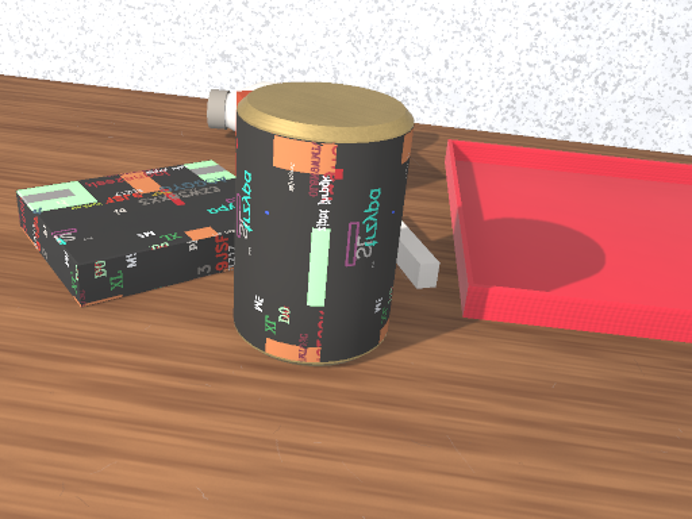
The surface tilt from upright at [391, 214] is 0 degrees.
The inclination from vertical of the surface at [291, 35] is 0 degrees.
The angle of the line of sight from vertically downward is 63 degrees.
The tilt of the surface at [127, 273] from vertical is 0 degrees.
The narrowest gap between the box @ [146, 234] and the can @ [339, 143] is 29 mm.
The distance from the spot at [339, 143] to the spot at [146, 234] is 144 mm.
